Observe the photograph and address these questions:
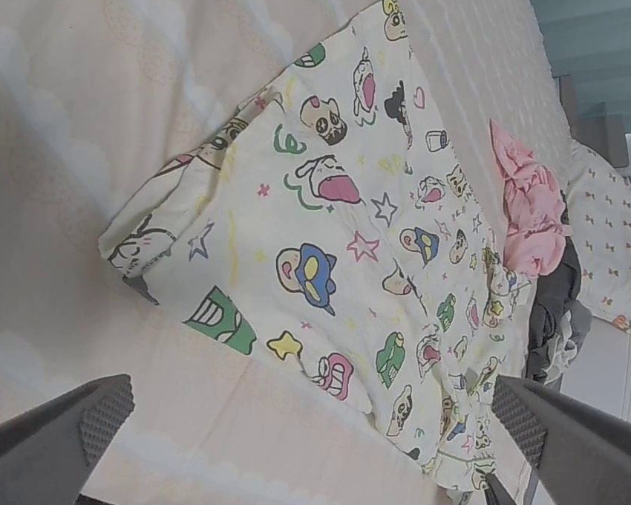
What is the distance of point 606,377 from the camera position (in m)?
1.081

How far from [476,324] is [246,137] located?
445mm

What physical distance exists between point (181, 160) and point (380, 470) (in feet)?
1.100

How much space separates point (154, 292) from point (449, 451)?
0.395m

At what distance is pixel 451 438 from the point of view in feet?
1.339

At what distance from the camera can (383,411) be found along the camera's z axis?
312 millimetres

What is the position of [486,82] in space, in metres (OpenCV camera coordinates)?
(0.281, -0.270, 0.554)

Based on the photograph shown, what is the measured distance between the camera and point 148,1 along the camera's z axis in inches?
6.10

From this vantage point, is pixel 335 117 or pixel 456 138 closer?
pixel 335 117

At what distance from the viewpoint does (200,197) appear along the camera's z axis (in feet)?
0.549

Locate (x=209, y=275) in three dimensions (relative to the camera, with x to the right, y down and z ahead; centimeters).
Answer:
(-5.1, 1.2, 18.3)

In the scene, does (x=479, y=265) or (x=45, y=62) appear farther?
(x=479, y=265)

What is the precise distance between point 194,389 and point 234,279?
6.4cm

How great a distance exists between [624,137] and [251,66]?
199.5cm

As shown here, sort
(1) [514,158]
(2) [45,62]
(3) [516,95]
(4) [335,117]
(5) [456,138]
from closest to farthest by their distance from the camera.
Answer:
(2) [45,62] < (4) [335,117] < (5) [456,138] < (1) [514,158] < (3) [516,95]

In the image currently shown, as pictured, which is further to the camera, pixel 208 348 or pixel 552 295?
pixel 552 295

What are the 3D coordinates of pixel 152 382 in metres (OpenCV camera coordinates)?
(-0.080, 0.066, 0.180)

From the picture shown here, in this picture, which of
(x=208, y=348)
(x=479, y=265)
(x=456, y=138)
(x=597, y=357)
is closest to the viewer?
(x=208, y=348)

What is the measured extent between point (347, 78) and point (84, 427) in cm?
27.8

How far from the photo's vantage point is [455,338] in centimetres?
45.3

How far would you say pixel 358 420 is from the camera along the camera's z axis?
0.313 metres

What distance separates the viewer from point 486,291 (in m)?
0.540

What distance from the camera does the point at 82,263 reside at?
0.150 m
